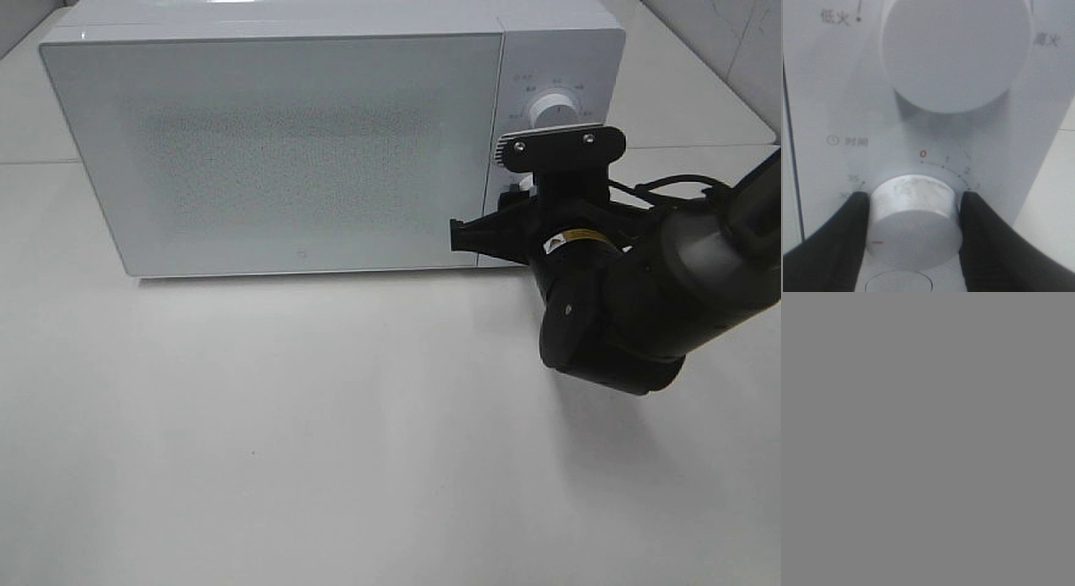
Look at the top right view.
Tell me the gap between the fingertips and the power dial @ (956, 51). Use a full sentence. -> From the end effector fingertips to the power dial @ (956, 51) it is 7.1 centimeters.
